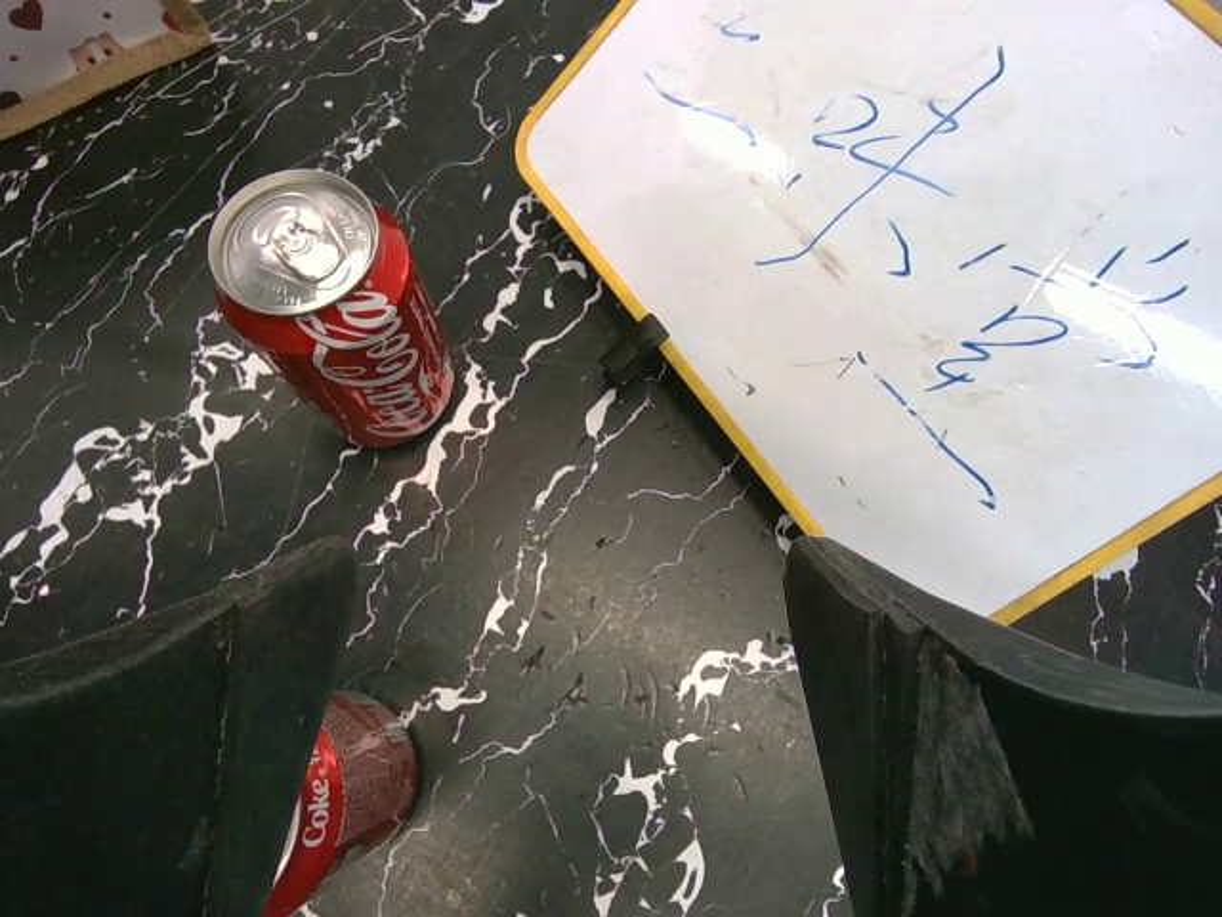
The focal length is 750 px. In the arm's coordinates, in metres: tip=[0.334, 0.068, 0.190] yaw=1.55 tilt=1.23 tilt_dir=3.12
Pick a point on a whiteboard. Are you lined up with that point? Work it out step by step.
Whiteboard: pixel (913, 228)
Spot straight below the gripper: (580, 650)
Offset right in the image ≈ 0.125 m
Offset up in the image ≈ 0.143 m
Image right, in the arm's axes = (cos(yaw), sin(yaw)) = (cos(1.55), sin(1.55)) = (0.021, 1.000)
Image up, in the arm's axes = (-sin(yaw), cos(yaw)) = (-1.000, 0.021)
Move = offset right · image right + offset up · image up = 0.125 · (0.021, 1.000) + 0.143 · (-1.000, 0.021) = (-0.140, 0.128) m
Goal = tip + move = (0.334, 0.068) + (-0.140, 0.128) = (0.194, 0.196) m
Length of the move = √((-0.140)² + 0.128²) = 0.190 m
Lined up (within 0.02 m)? 0.190 ≥ 0.02, so no
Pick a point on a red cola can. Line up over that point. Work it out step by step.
Red cola can: pixel (316, 276)
Spot straight below the gripper: (580, 650)
Offset right in the image ≈ -0.082 m
Offset up in the image ≈ 0.101 m
Image right, in the arm's axes = (cos(yaw), sin(yaw)) = (cos(1.55), sin(1.55)) = (0.021, 1.000)
Image up, in the arm's axes = (-sin(yaw), cos(yaw)) = (-1.000, 0.021)
Move = offset right · image right + offset up · image up = -0.082 · (0.021, 1.000) + 0.101 · (-1.000, 0.021) = (-0.103, -0.080) m
Goal = tip + move = (0.334, 0.068) + (-0.103, -0.080) = (0.231, -0.012) m
Length of the move = √((-0.103)² + (-0.080)²) = 0.130 m
Lined up to begin with (within 0.02 m)? 0.130 ≥ 0.02, so no
